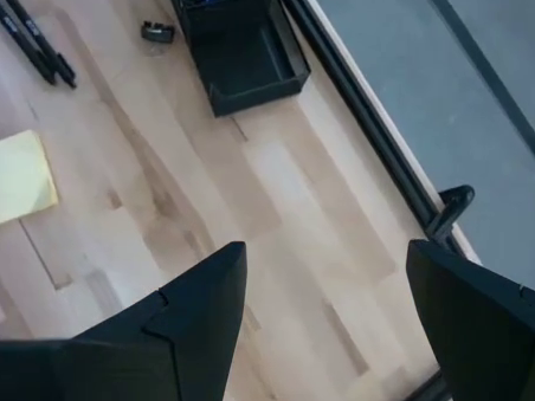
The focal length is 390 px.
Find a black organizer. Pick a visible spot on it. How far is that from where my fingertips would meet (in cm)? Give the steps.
Where the fingertips would meet: at (338, 263), depth ≈ 10.9 cm
Black organizer: at (251, 65), depth ≈ 44.0 cm
Forward = object depth − fingertip depth = 44.0 − 10.9 = 33.1 cm
Right of the fingertips ≈ -6.7 cm
Down from the fingertips ≈ -16.8 cm
Total distance = √(forward² + right² + down²) = √(33.1² + (-6.7)² + (-16.8)²) = 37.7 cm
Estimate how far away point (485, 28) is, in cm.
161.4
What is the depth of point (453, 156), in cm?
145.2
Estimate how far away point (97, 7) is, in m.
0.42
